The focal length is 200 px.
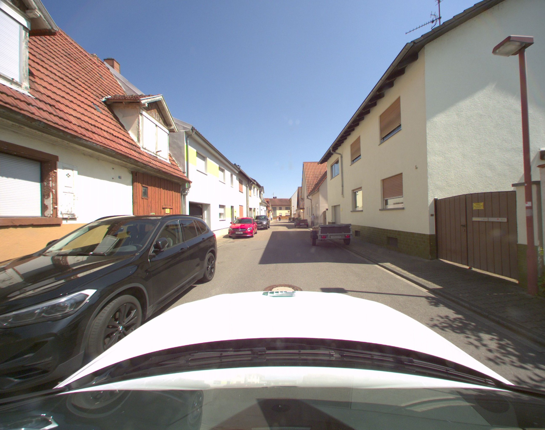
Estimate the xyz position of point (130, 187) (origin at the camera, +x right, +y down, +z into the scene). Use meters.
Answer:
(-4.81, -0.87, 6.72)

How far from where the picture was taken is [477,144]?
20.0 feet

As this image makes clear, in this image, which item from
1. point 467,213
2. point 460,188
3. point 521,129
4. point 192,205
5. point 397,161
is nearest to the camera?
point 521,129

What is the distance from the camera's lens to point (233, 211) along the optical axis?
62.8 ft

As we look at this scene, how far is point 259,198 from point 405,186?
29853 mm

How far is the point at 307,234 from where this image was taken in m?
15.9

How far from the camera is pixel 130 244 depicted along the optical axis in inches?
157

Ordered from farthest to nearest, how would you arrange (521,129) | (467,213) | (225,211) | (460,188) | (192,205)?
(225,211) → (192,205) → (460,188) → (467,213) → (521,129)

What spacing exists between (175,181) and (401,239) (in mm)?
9711

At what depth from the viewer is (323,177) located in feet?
80.9

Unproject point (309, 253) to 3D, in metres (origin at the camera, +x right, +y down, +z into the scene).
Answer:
(1.30, 1.54, 8.03)

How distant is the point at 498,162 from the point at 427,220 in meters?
2.66

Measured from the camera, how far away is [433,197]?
6070 mm

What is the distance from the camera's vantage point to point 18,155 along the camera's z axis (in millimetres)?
3882

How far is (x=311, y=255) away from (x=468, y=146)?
5843 millimetres

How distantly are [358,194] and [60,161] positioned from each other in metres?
12.4

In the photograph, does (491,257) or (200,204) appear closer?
(491,257)

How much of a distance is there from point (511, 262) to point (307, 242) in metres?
7.64

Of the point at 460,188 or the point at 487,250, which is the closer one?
the point at 487,250

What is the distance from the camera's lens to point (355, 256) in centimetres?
753

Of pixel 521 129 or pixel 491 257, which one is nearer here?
pixel 521 129

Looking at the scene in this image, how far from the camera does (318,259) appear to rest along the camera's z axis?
697cm

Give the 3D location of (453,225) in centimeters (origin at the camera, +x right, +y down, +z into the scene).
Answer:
(472, 30, 545)
